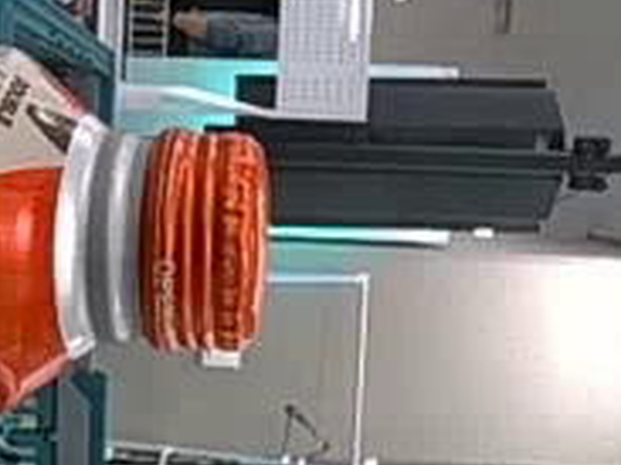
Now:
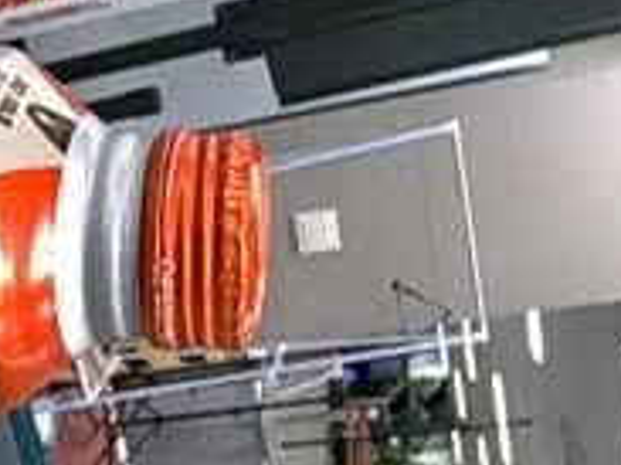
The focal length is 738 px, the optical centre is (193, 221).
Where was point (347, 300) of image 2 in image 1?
[234, 417]
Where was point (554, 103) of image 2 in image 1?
[448, 279]
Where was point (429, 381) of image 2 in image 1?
out of view
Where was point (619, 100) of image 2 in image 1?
[499, 288]
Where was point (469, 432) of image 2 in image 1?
out of view
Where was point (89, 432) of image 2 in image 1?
out of view
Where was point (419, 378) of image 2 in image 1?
out of view
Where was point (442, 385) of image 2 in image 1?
out of view
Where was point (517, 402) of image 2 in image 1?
out of view
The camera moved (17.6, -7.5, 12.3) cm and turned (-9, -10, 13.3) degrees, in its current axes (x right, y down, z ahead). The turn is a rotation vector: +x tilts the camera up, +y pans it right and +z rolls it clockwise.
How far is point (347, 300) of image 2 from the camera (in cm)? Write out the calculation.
Same point in image 1: (234, 417)
Lens distortion: small
With the camera's turn undone = (234, 417) rotated by (9, 10, -13.3) degrees = (393, 272)
Shift in x = 393 - 347 = 46 px
Pixels from centre = 393 - 193 = 200 px
Depth = (focal length × move right - pixels from centre × move ahead) / shift = (738 × 17.6 - 200 × 12.3) / 46 = (12988.8 - 2460) / 46 = 10528.8 / 46 = 228.9 cm
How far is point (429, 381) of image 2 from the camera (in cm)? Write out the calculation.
Same point in image 1: out of view, so can't triangulate
Depth ≈ 765.0 cm
